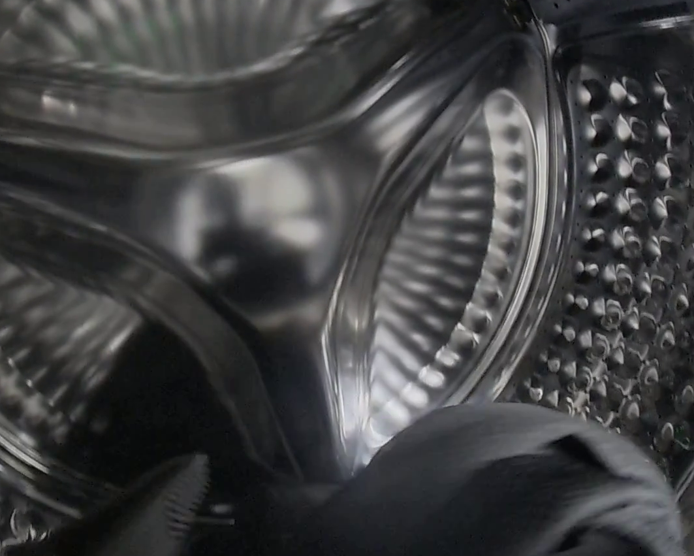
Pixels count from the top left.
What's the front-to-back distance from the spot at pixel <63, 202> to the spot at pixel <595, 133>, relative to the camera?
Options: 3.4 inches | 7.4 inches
3.4 inches
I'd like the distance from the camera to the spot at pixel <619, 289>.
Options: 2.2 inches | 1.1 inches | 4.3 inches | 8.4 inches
8.4 inches
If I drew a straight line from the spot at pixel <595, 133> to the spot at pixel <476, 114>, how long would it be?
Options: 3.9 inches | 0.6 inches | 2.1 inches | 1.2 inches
3.9 inches
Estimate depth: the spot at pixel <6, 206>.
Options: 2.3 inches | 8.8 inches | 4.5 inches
4.5 inches
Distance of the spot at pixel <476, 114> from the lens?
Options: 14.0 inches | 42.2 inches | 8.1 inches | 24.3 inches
8.1 inches
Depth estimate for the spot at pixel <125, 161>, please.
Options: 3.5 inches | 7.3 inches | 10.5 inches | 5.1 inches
5.1 inches
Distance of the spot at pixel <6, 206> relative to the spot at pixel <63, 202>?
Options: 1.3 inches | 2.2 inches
1.3 inches
